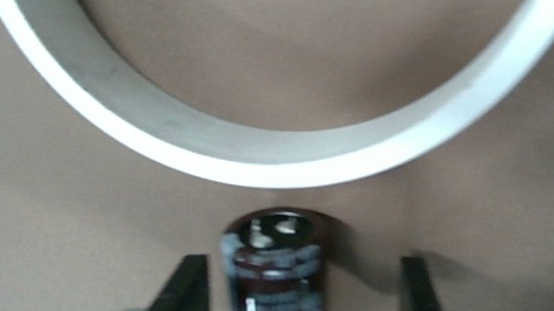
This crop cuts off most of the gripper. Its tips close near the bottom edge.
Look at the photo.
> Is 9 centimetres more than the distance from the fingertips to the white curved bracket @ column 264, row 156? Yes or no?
yes
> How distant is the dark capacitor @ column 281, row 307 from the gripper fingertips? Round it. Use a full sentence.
Measured from the fingertips, the dark capacitor @ column 281, row 307 is 2 centimetres away.
